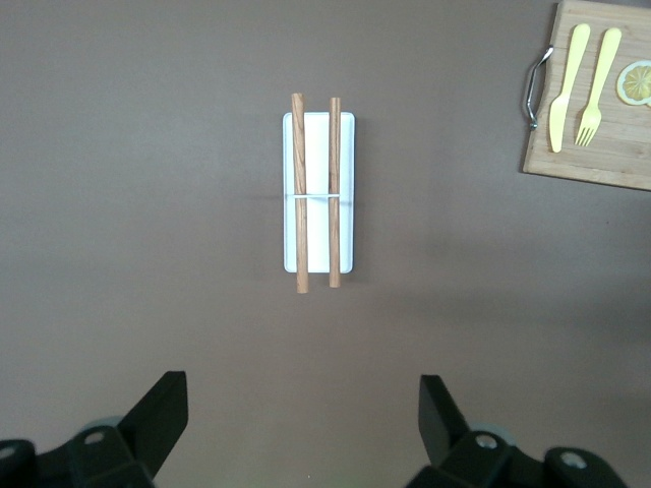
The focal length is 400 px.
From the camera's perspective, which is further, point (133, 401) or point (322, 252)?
point (133, 401)

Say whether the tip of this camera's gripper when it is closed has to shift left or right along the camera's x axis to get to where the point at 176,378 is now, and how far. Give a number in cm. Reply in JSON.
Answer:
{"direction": "left", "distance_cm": 4.5}

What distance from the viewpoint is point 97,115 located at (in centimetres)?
59.4

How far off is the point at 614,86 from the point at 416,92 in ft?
0.930

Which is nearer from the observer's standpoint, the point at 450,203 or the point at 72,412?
the point at 450,203

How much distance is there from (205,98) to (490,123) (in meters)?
0.426

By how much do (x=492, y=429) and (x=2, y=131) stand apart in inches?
35.86

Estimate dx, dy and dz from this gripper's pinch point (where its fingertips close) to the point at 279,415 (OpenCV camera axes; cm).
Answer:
(-7.2, 21.6, 49.1)

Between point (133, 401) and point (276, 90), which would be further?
point (133, 401)

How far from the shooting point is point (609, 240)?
1.973 feet

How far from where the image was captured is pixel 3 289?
25.01 inches

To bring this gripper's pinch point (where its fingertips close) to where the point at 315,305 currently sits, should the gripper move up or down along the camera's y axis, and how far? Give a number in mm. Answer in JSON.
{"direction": "down", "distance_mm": 29}

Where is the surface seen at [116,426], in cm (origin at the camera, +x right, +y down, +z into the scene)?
(-6.2, 5.2, 11.4)

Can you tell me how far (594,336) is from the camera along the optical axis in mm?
622

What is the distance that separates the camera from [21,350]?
0.649 m

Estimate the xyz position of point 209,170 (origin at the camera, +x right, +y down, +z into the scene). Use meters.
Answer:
(-0.183, -0.120, 0.602)

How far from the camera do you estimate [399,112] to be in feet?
1.915

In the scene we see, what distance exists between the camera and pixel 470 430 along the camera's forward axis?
0.115m

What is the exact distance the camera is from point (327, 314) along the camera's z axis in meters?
0.629

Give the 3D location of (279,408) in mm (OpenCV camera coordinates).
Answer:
(-82, 266, 653)

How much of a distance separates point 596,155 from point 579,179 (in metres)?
0.041

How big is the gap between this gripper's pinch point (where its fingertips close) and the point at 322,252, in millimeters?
421

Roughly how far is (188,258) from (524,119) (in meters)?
0.554

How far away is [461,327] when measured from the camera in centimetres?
62.7

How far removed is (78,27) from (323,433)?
2.414 feet
